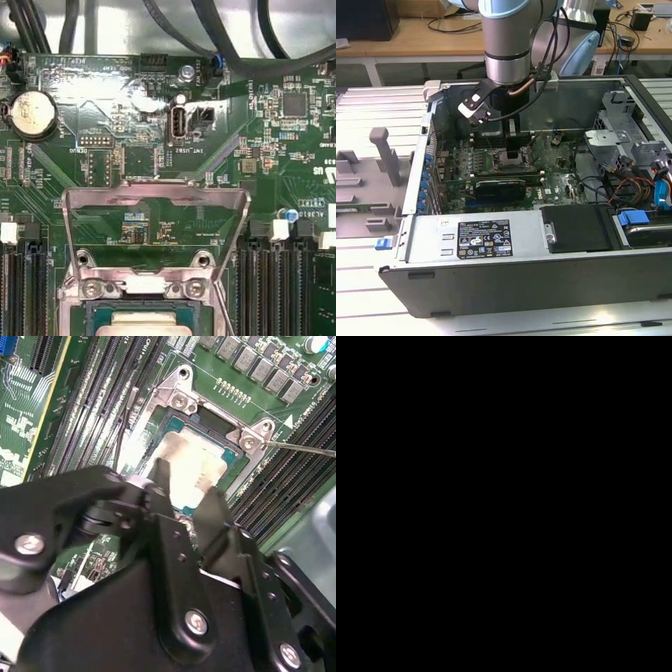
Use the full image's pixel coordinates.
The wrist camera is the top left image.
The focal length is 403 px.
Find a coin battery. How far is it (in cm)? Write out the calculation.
Pixel: (32, 114)
Edges: (13, 95), (53, 134)
Size in pixels = √((53 − 13)² + (134 − 95)²) = 56 px
True size ≈ 2.5 cm
Distance = focal length × true size ÷ size in pixels = 403 × 2.5 ÷ 56 = 18.0 cm
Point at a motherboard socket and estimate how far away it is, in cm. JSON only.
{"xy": [65, 312], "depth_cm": 18.3}
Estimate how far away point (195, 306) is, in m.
0.18
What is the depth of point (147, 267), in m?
0.19
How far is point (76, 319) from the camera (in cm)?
18.3
